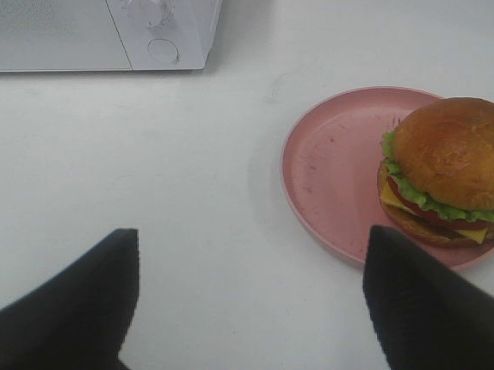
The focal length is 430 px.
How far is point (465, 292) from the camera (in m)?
0.084
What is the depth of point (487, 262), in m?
0.349
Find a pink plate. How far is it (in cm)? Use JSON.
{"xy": [332, 151], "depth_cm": 43.7}
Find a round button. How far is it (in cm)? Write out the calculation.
Location: (162, 49)
Opposite edges: (148, 51), (177, 51)
Apparent span = 177 - 148 = 29 px
Real span ~ 3.4 cm
Depth = focal length * real span / apparent span = 430 * 3.4 / 29 = 50.4 cm
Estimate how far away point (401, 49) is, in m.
0.541
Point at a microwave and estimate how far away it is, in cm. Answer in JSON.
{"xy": [53, 13], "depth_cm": 47.4}
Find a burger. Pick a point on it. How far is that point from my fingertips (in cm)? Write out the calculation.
Where the fingertips would meet: at (252, 258), depth ~ 12.0 cm
Burger: at (453, 171), depth ~ 31.1 cm
Ahead = object depth - fingertip depth = 31.1 - 12.0 = 19.1 cm
Right of the fingertips ~ 14.5 cm
Down from the fingertips ~ -1.4 cm
Total distance = sqrt(ahead**2 + right**2 + down**2) = sqrt(19.1**2 + 14.5**2 + (-1.4)**2) = 24.0 cm
